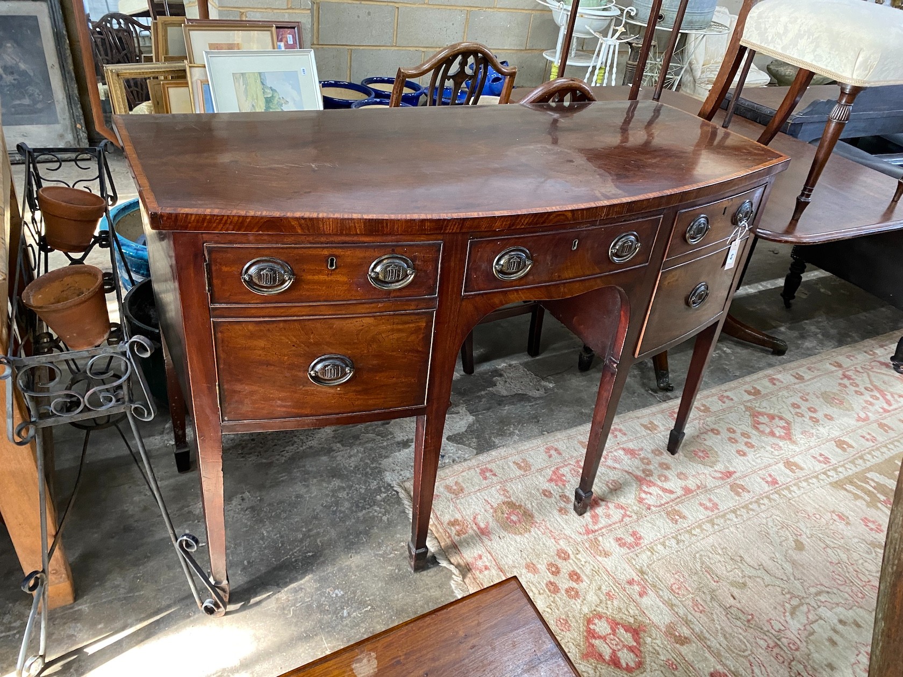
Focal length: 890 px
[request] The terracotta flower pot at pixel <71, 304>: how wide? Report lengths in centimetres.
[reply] 17.7cm
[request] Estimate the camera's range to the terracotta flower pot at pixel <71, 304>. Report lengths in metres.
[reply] 1.704m
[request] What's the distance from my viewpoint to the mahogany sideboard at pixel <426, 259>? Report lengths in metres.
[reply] 1.587m
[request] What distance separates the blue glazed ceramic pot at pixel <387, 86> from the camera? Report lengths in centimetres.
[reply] 361.9cm
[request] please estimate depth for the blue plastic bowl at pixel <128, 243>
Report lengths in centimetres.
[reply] 238.1cm
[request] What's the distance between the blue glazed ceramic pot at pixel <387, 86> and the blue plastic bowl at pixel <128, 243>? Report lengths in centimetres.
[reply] 157.7cm
